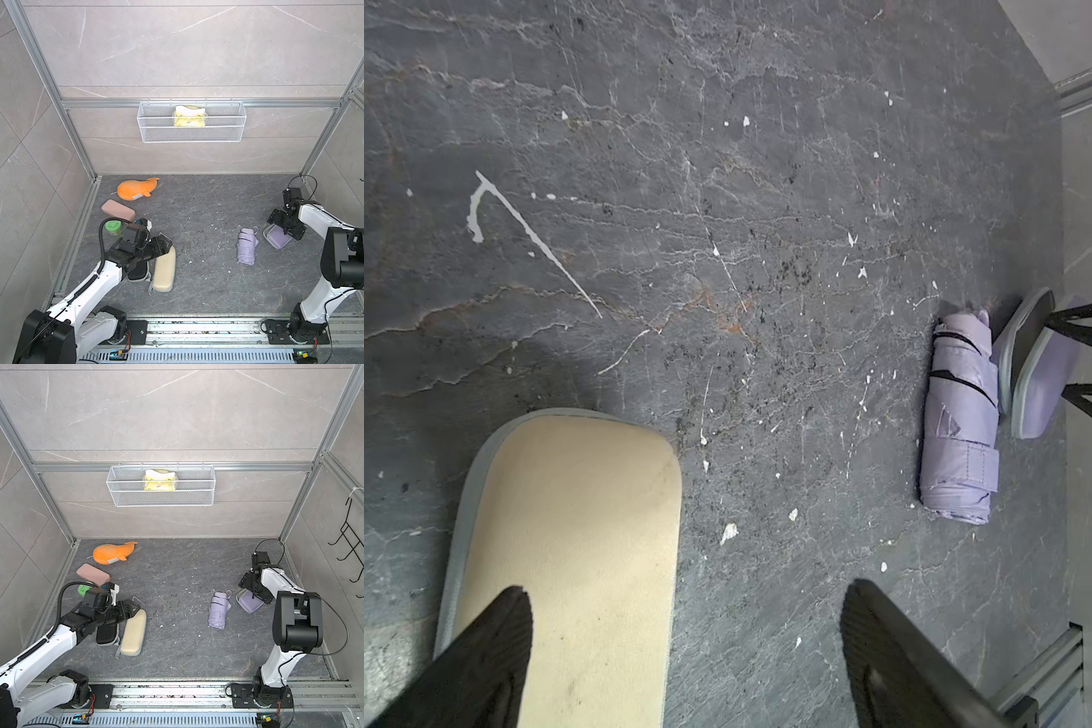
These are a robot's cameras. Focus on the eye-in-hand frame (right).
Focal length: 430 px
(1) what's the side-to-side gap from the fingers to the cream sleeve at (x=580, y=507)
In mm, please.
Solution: left 34 mm
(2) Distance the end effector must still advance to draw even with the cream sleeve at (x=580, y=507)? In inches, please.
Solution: 1.6 in
